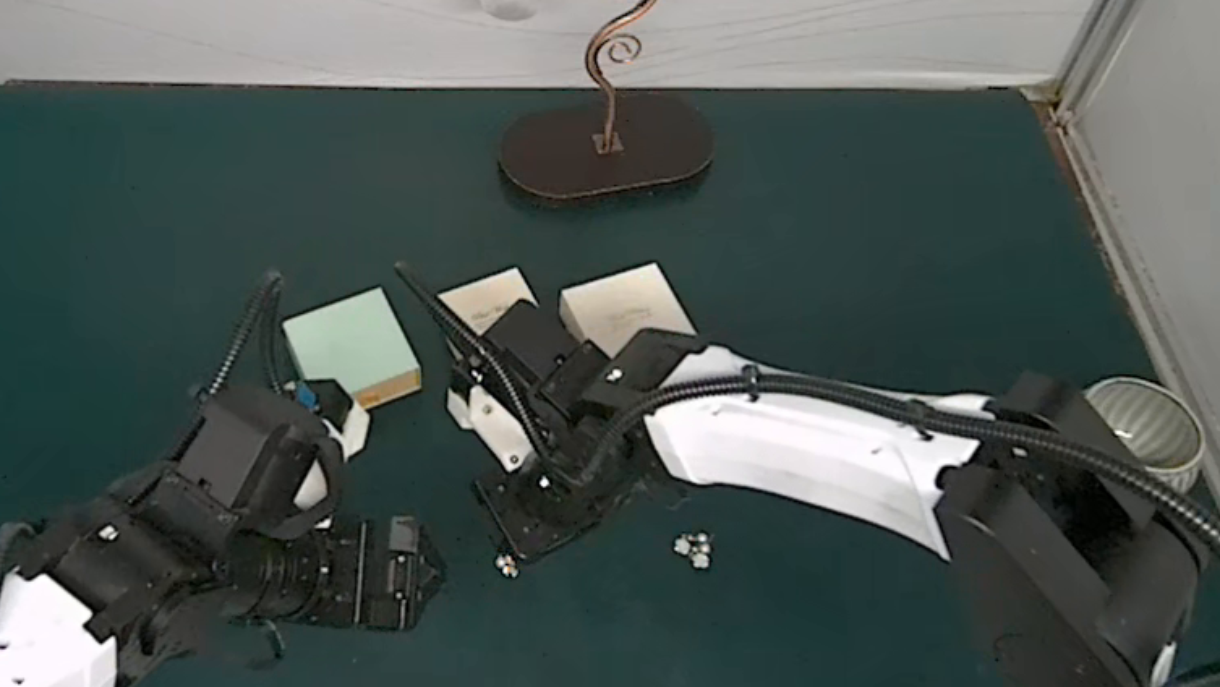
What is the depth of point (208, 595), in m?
0.584
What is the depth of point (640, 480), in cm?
66.5
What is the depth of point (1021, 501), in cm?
49.5
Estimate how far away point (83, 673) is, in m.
0.527
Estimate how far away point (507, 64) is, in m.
1.269
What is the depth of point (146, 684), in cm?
57.0
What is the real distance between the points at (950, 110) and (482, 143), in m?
0.491
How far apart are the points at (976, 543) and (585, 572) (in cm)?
47.5
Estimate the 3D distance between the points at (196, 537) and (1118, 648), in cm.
42.9
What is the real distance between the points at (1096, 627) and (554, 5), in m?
0.703
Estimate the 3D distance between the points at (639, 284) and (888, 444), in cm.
49.4
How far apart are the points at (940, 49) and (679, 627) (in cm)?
67.3
